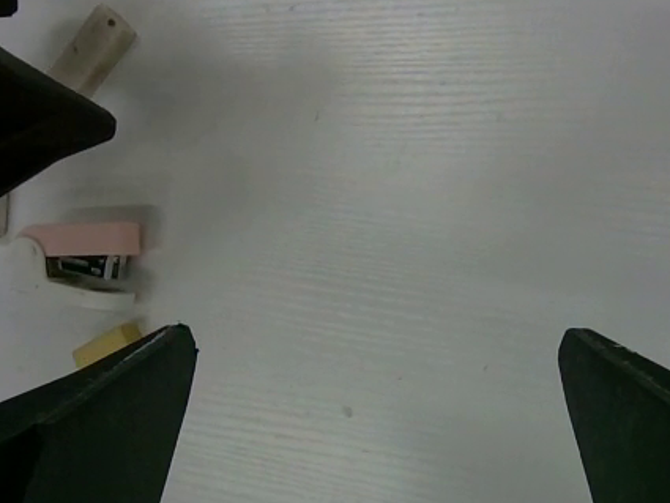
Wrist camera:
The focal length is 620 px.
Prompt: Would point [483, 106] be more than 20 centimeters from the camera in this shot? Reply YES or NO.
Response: YES.

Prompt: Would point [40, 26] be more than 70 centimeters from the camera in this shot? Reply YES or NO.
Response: NO.

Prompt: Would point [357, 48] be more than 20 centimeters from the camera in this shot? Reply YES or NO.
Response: YES.

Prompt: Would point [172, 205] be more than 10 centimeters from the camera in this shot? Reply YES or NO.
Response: YES.

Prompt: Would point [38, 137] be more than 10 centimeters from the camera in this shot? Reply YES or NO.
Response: YES.

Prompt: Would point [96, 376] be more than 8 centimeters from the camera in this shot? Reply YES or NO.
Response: YES.

